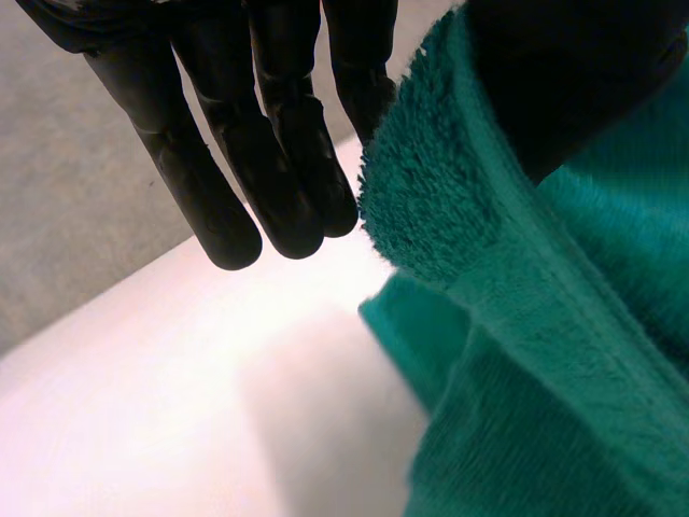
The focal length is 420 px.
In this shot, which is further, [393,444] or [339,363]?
[339,363]

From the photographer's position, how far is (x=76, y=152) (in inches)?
22.68

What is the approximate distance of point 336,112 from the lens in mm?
722

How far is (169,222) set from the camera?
0.657m

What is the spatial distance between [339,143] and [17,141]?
463mm

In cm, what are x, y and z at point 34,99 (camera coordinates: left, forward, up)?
(39.9, 53.9, 20.9)

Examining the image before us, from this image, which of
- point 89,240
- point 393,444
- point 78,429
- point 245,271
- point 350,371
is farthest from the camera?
point 89,240

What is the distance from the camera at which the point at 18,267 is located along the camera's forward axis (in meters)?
0.587

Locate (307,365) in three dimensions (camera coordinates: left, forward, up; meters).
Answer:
(0.027, 0.297, -0.073)

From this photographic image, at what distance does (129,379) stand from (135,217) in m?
0.325

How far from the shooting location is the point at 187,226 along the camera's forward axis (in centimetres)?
67.1

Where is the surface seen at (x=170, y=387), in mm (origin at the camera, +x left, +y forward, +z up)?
(145, 348, -104)

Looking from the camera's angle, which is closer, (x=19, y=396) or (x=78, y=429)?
(x=78, y=429)

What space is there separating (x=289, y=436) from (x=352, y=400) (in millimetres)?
44

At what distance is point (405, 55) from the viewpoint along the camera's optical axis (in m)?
0.745

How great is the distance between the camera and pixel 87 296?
25.03 inches

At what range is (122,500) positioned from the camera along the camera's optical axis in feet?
0.883

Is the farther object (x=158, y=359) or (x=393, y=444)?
(x=158, y=359)

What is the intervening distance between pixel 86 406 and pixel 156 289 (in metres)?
0.192

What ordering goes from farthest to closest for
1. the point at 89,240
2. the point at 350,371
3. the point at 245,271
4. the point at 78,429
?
the point at 89,240 → the point at 245,271 → the point at 78,429 → the point at 350,371

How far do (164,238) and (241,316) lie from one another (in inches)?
13.32

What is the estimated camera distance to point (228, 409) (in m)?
0.295

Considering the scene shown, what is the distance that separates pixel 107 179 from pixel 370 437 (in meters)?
0.558
